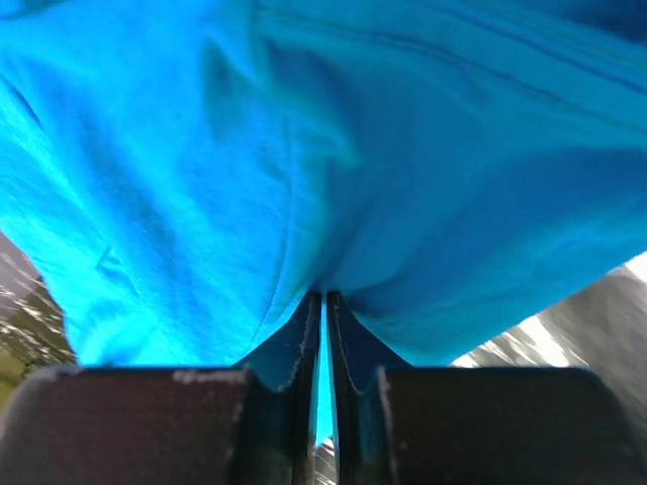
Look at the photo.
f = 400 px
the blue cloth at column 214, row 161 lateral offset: 3 cm left
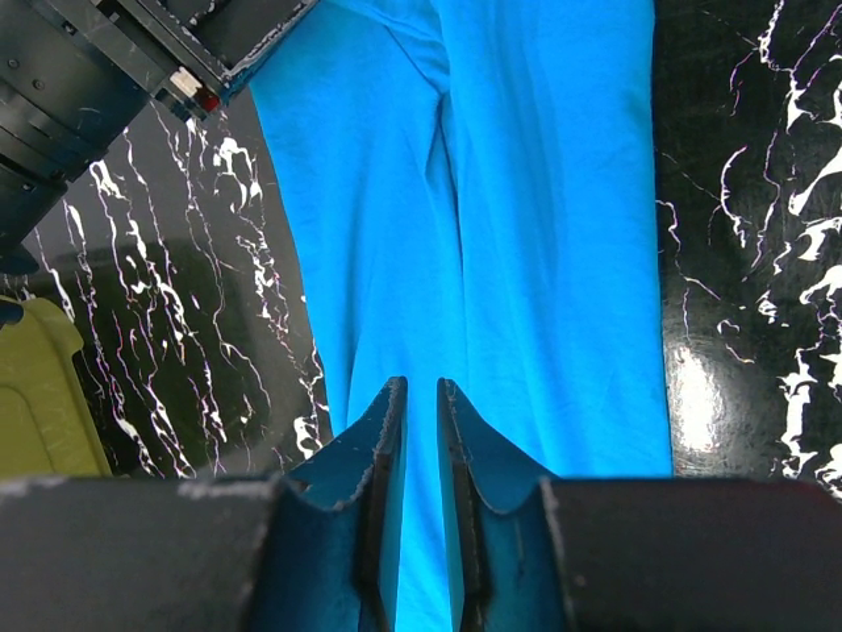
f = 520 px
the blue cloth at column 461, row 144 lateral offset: 2 cm right
